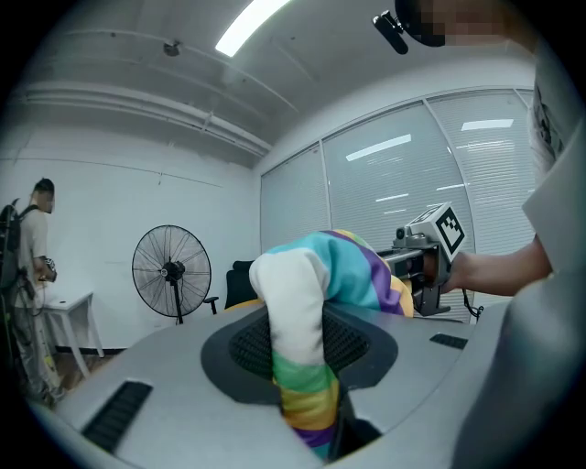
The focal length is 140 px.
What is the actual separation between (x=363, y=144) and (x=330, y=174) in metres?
0.414

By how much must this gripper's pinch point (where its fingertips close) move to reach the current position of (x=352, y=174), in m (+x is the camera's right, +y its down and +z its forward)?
(0.499, -0.558, 0.972)

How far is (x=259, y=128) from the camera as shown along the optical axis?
2181mm

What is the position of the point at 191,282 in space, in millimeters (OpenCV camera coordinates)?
(-887, 431, 1003)

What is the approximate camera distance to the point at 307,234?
1378mm

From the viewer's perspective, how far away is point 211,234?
65.38 inches

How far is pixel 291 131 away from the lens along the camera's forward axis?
1647mm

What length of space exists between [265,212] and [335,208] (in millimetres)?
1026

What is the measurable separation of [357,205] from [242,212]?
1621 mm

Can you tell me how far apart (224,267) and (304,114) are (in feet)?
7.612

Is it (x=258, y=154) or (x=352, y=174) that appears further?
(x=258, y=154)

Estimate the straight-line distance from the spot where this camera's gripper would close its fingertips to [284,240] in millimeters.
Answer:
1488

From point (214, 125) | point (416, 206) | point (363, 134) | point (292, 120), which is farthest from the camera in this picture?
point (292, 120)

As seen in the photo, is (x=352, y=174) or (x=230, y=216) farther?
(x=230, y=216)

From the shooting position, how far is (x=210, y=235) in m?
1.640

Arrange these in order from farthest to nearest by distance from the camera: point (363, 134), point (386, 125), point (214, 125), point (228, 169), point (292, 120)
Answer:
1. point (228, 169)
2. point (292, 120)
3. point (214, 125)
4. point (363, 134)
5. point (386, 125)

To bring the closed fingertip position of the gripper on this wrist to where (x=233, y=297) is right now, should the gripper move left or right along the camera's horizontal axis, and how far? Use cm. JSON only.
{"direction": "left", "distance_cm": 77.2}

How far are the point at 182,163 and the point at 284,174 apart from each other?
4.521ft

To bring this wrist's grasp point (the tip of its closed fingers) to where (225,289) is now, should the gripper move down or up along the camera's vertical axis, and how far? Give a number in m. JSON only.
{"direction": "down", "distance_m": 0.719}

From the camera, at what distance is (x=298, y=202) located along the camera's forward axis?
58.31 inches

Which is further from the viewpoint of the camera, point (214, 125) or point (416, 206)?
point (214, 125)

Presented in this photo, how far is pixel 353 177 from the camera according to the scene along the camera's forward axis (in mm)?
1077

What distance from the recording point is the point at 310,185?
138.7 cm

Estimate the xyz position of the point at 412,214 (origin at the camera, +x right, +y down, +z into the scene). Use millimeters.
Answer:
(813, -126, 772)

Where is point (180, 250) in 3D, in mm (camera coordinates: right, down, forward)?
(-969, 150, 986)

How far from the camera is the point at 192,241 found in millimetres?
1045

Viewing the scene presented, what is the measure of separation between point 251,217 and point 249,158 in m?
1.106
